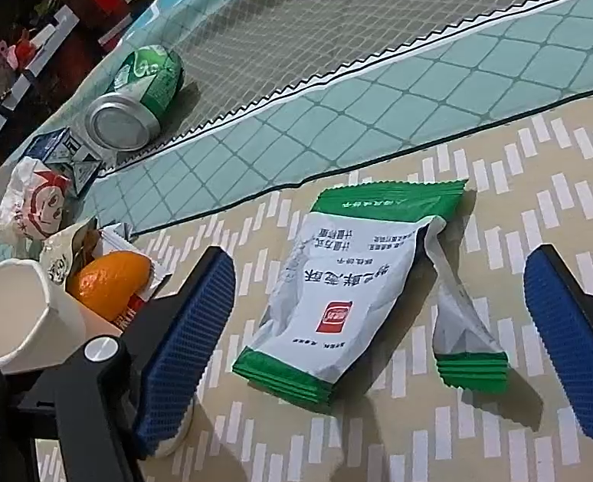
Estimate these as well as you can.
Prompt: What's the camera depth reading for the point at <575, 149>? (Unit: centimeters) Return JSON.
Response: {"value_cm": 14.9}

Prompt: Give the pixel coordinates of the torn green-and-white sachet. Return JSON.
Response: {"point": [352, 295]}

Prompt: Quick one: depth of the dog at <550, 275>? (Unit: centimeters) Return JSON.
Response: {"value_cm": null}

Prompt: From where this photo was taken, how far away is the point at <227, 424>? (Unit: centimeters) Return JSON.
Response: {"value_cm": 17.1}

